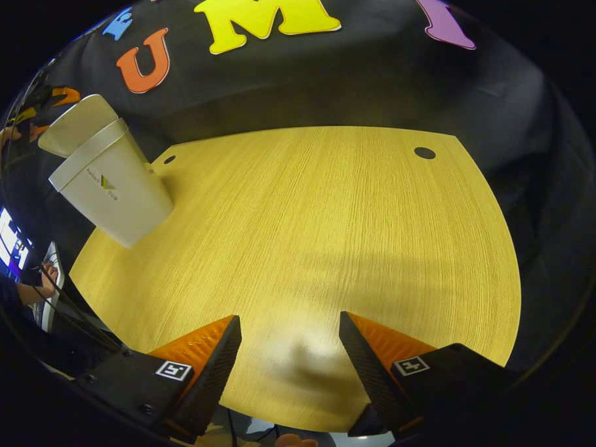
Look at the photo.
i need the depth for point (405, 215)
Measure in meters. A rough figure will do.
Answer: 0.33 m.
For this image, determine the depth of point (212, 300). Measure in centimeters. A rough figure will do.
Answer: 29 cm.
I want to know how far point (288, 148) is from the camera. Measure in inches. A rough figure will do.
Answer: 21 in.
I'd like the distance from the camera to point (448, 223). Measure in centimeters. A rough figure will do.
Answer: 30 cm.
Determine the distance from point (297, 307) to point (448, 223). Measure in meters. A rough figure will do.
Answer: 0.30 m.
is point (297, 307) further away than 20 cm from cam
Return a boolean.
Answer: True
